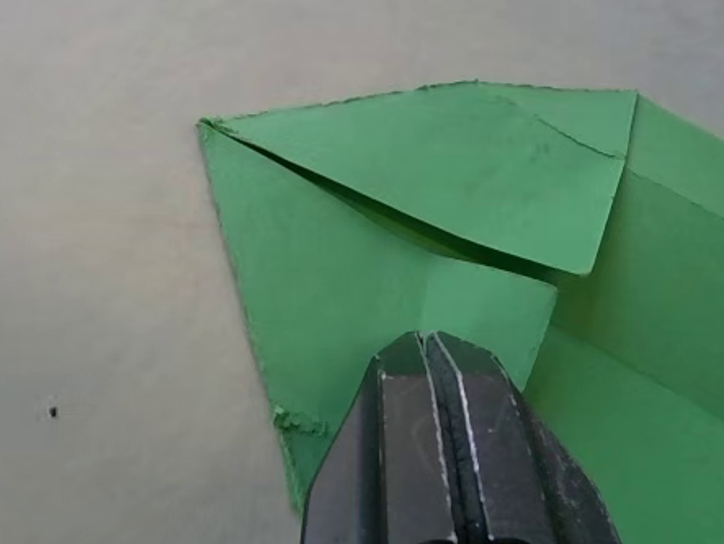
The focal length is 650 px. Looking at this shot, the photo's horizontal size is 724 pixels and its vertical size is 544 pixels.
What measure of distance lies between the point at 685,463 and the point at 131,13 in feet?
0.446

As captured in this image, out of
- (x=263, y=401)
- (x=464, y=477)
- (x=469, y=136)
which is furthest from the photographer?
(x=469, y=136)

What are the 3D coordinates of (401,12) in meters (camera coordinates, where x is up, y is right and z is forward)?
(0.060, 0.009, 0.152)

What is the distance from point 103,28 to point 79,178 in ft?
0.126

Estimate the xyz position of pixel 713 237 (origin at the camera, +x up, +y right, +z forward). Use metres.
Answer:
(0.007, 0.069, 0.125)

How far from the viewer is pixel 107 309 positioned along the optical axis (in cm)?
10.2

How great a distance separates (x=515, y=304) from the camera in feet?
0.351

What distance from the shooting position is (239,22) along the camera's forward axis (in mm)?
140

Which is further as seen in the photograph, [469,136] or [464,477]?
[469,136]

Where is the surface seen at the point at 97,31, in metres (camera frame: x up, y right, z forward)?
(0.048, -0.053, 0.131)

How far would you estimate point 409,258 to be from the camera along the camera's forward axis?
111mm

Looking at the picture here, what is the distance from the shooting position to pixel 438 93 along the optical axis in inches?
5.35

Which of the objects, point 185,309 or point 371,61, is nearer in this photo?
point 185,309

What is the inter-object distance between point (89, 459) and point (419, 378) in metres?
0.050

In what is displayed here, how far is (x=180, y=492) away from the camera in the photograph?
0.090 meters

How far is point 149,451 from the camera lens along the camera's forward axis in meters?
0.092

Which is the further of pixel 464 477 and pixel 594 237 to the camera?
pixel 594 237

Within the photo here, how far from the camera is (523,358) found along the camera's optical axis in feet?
0.336

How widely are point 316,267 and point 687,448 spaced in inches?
2.74

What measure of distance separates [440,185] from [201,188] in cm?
4.3

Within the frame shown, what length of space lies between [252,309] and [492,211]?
0.046 meters

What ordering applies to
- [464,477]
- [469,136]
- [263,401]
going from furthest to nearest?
[469,136]
[263,401]
[464,477]

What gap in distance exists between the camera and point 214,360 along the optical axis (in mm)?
101
